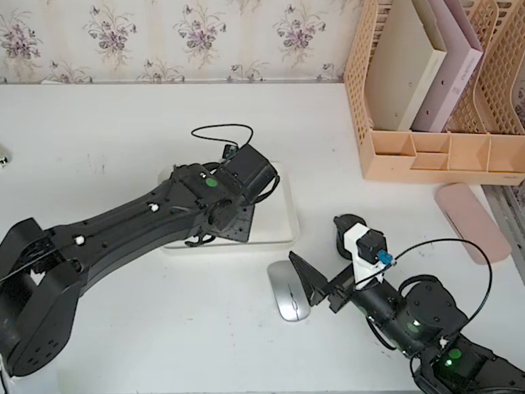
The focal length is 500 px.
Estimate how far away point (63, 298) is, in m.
0.438
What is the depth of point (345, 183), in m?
1.046
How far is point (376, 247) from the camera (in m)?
0.631
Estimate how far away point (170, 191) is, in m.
0.585
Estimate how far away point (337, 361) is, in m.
0.820
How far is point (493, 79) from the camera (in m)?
1.145
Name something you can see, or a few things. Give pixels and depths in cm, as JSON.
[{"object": "pink folder", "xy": [461, 60], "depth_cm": 88.2}, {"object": "beige folder", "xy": [404, 58], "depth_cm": 101.8}, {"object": "peach plastic file organizer", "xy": [485, 138], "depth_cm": 101.5}]
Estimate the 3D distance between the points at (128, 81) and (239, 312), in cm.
64.5
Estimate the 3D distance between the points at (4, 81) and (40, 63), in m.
0.119
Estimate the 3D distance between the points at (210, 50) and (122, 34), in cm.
21.2
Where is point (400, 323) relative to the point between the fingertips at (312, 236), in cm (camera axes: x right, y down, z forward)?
8.4, 8.2, -13.2
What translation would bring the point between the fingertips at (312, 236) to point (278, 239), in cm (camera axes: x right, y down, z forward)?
-2.7, 4.6, 18.9
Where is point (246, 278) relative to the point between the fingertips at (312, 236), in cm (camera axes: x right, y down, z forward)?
-9.1, 10.8, 14.3
